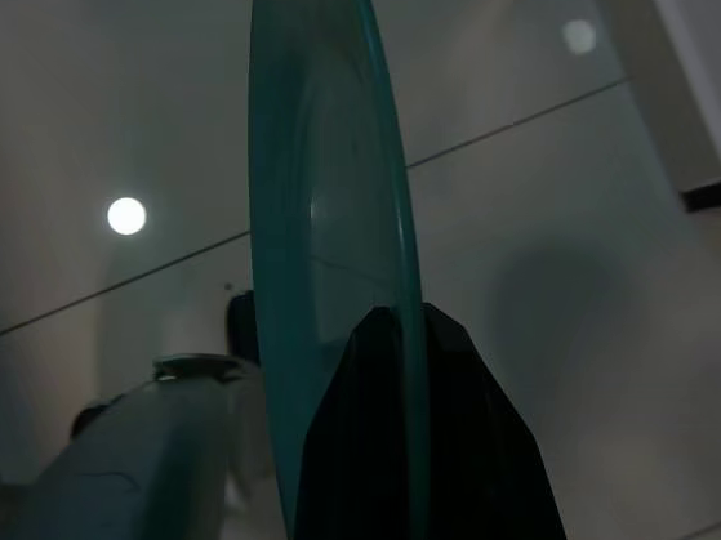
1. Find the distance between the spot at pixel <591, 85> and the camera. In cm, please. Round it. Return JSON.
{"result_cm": 73}
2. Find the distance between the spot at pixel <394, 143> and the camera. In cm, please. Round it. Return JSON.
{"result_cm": 7}
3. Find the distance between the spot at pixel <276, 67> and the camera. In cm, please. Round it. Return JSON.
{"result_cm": 18}
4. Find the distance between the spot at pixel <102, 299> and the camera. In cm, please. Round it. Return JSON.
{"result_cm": 71}
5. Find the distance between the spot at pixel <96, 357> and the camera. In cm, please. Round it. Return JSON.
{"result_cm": 71}
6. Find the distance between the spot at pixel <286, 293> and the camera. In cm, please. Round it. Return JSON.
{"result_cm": 21}
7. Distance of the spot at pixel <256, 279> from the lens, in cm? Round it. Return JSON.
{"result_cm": 23}
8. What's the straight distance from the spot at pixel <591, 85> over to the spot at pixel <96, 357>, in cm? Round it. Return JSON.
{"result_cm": 78}
